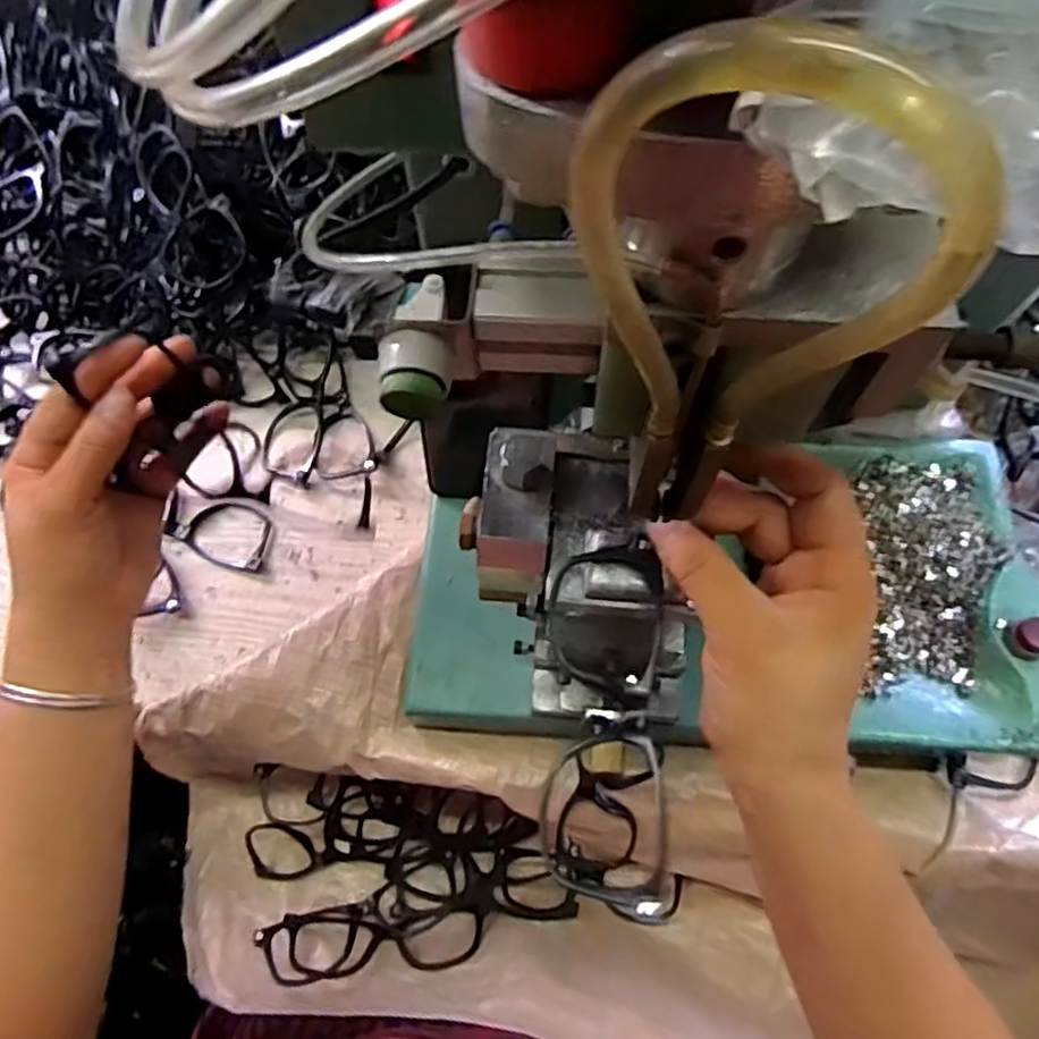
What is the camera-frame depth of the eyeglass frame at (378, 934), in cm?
51.8
